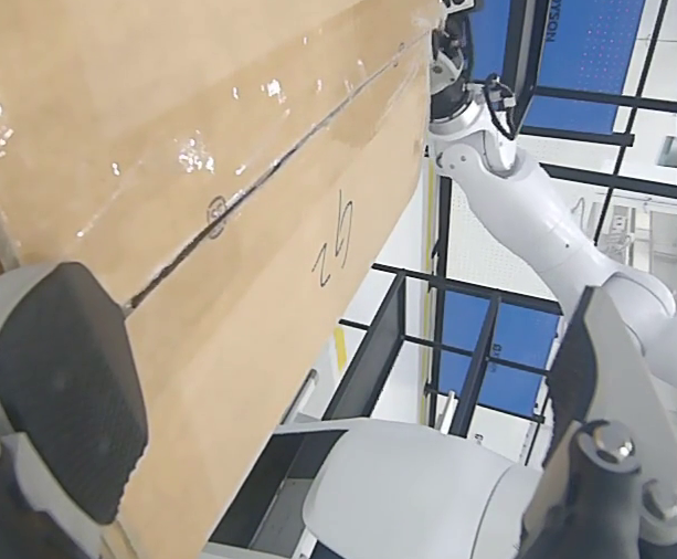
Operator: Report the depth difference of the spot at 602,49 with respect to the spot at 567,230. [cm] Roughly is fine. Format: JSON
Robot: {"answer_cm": 199}
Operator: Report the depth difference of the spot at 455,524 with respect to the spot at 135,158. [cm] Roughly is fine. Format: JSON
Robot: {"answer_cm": 41}
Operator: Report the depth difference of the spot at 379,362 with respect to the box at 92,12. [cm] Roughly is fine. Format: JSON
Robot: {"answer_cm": 176}
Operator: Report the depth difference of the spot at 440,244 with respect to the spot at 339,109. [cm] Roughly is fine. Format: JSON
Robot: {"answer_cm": 359}
